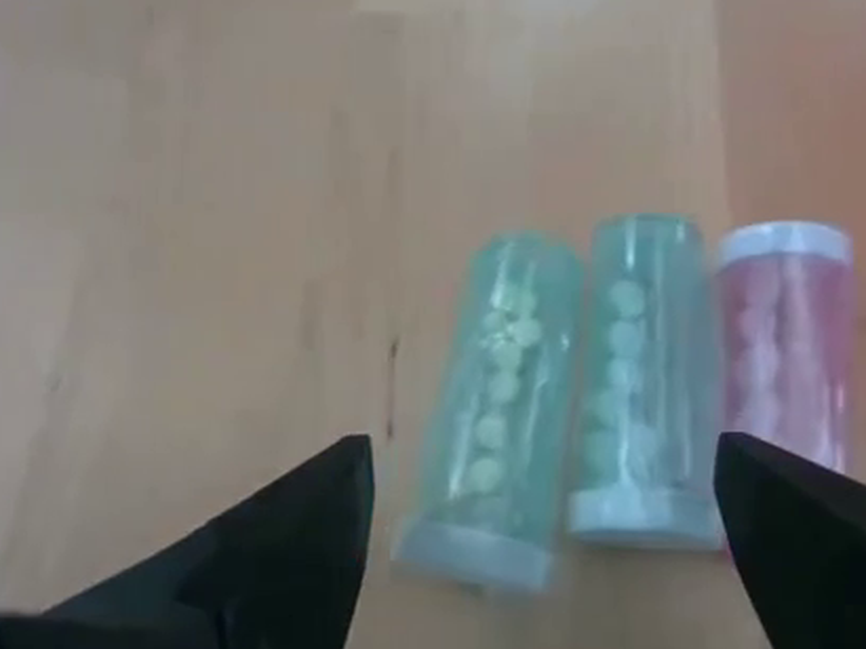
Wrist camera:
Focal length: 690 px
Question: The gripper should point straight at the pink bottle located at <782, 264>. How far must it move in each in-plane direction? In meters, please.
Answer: 0.046 m to the right and 0.026 m up, roughly.

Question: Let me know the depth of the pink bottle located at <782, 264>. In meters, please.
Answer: Estimated at 0.132 m.

